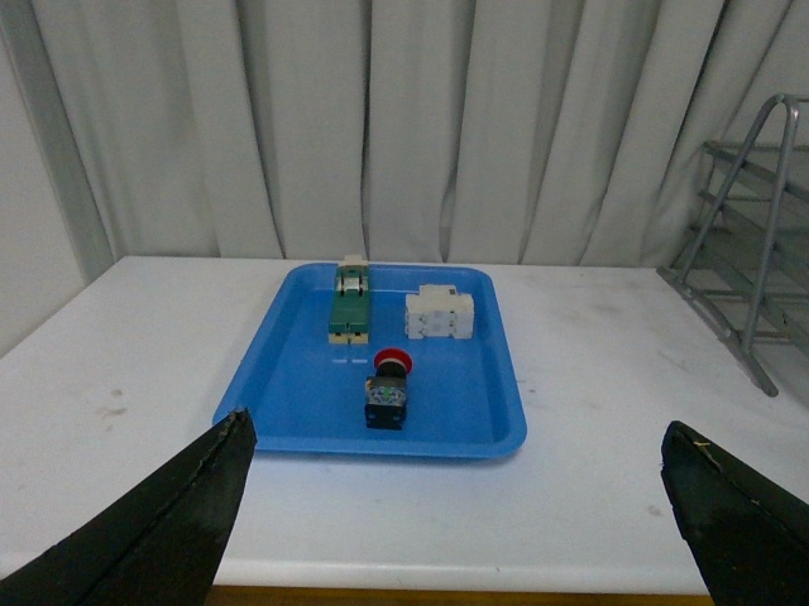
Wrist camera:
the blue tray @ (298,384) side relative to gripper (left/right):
left
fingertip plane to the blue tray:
0.33 m
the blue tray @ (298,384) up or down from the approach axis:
down
